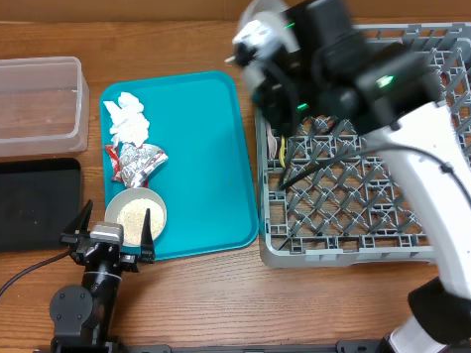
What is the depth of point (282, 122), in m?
0.562
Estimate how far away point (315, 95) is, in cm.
49.1
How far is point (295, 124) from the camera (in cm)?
57.2
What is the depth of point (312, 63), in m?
0.483
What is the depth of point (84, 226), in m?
0.748
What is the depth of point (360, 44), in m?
0.449
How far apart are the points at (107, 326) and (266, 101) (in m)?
0.401
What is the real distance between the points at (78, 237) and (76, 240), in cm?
3.6
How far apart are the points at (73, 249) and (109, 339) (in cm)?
15.1
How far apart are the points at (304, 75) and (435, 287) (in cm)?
27.0
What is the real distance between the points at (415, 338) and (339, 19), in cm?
41.7
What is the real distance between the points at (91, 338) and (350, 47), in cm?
49.6
